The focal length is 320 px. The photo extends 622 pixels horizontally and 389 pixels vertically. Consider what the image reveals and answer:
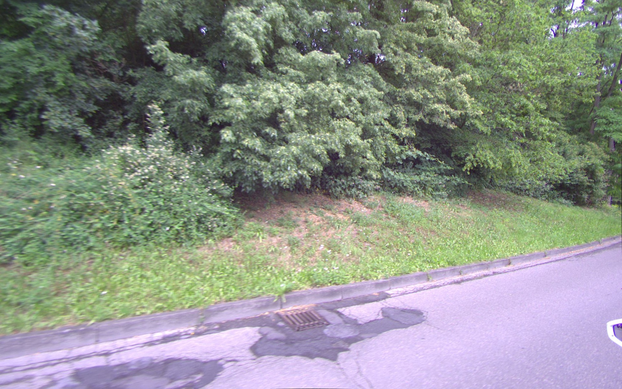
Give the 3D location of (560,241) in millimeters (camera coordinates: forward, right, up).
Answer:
(9868, 7660, -1334)

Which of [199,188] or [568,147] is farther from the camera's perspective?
[568,147]

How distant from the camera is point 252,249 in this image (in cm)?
561

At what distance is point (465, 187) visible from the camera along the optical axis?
575 inches

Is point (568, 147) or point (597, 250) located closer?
point (597, 250)

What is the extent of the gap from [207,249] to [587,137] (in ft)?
93.8

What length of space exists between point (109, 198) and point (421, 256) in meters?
5.71

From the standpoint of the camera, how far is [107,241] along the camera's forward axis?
4.76 meters

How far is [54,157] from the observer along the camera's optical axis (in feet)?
19.4

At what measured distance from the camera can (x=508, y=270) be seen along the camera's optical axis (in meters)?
6.90

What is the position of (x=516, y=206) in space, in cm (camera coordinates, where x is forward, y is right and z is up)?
(1423, 905, -40)

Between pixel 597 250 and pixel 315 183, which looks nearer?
pixel 315 183

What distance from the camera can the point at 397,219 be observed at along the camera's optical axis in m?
8.18

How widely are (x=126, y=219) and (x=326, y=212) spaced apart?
4.36m

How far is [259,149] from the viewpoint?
6026 mm

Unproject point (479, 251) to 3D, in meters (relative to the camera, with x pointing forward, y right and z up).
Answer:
(7.37, 3.84, -1.22)

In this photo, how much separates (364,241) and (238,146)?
3.23 m

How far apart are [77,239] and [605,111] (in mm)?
27266

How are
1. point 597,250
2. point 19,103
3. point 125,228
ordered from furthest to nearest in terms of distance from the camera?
point 597,250
point 19,103
point 125,228

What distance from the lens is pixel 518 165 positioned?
11038mm

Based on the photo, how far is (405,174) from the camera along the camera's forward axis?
11162 mm

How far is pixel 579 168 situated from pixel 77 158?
23.2 m

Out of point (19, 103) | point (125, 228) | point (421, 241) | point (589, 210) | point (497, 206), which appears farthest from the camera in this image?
point (589, 210)
